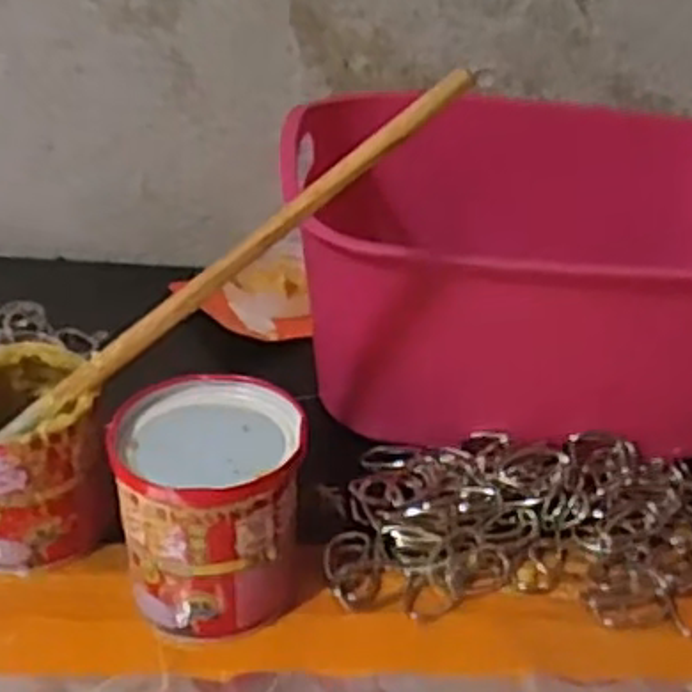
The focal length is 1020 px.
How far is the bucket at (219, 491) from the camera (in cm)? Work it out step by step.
Edge pixels: (206, 374), (206, 639)
Real span ≈ 10.2 cm
Apparent span = 639 - 374 = 265 px
Depth = focal length × real span / apparent span = 1020 × 10.2 / 265 = 39.3 cm
